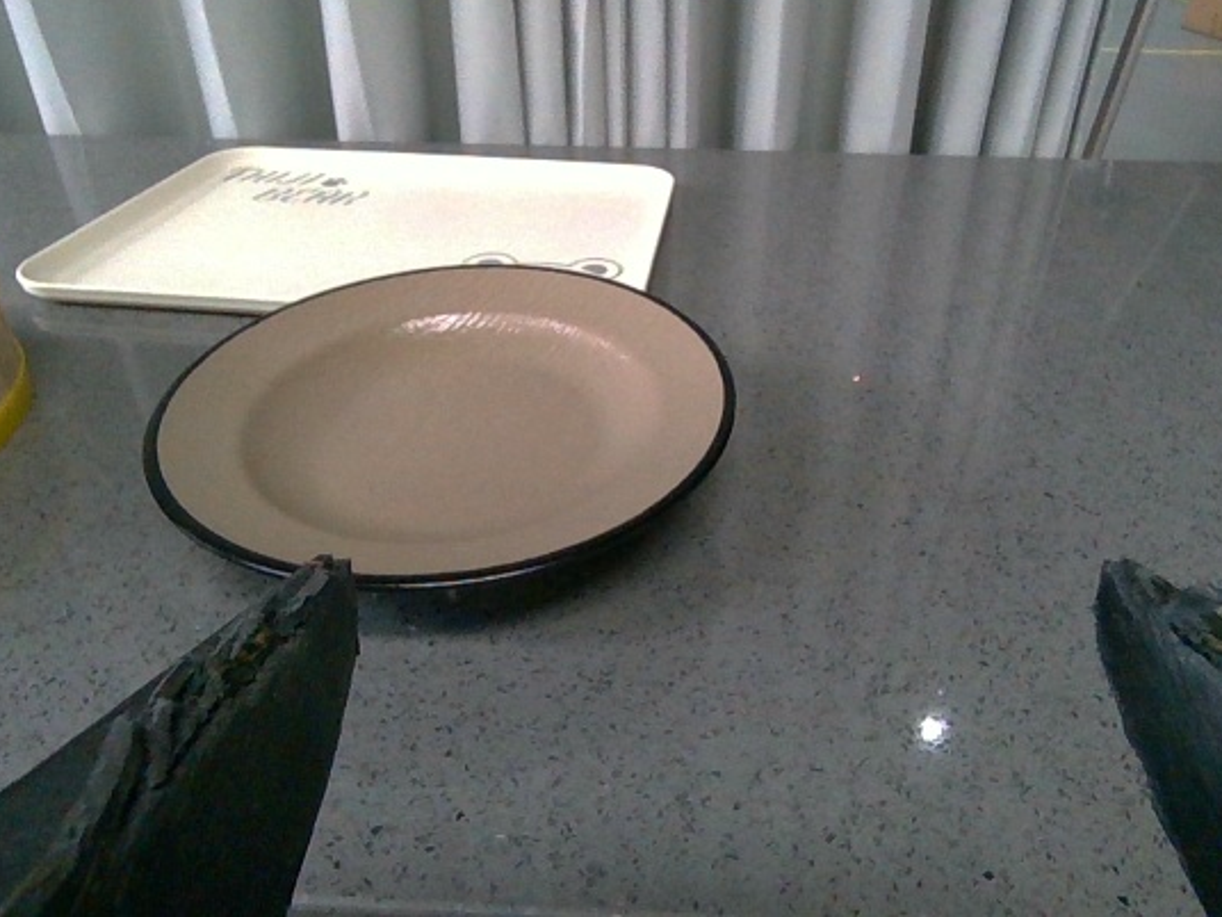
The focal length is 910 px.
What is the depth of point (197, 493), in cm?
30.4
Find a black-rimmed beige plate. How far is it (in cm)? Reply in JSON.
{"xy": [454, 425], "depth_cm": 39.2}
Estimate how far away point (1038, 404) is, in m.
0.439
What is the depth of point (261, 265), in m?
0.567
